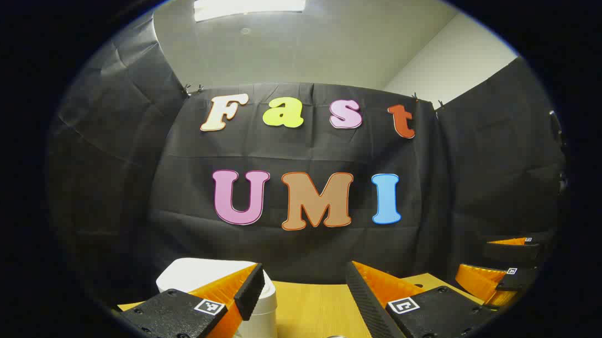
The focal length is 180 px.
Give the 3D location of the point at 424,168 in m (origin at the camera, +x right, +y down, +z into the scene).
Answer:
(0.623, -0.014, 0.722)

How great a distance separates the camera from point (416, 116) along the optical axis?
0.829 metres

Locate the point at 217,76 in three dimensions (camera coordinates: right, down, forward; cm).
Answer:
(-110.7, -141.3, 182.1)

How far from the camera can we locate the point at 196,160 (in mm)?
823

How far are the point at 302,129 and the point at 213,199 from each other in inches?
23.68

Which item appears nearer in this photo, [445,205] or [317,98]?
[445,205]

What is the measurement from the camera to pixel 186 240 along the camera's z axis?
2.335 ft

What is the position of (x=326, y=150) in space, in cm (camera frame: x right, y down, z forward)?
(12.3, -10.1, 83.1)

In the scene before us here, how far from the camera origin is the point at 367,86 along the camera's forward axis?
1.993 meters

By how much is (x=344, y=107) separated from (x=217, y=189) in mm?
824

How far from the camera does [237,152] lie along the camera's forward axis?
2.736ft

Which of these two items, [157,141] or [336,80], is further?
[336,80]

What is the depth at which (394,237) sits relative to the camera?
69.3cm

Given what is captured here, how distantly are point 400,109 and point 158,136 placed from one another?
1.407 meters

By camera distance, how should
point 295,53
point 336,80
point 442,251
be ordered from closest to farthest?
point 442,251, point 295,53, point 336,80

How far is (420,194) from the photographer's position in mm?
703

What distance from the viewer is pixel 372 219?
0.745 m

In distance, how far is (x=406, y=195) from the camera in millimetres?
740

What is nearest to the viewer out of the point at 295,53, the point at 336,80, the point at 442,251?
the point at 442,251

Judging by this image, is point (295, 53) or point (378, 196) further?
point (295, 53)

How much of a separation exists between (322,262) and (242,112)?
0.980 m

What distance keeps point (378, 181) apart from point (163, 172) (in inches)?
45.97

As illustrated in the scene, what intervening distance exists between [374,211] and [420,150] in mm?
438
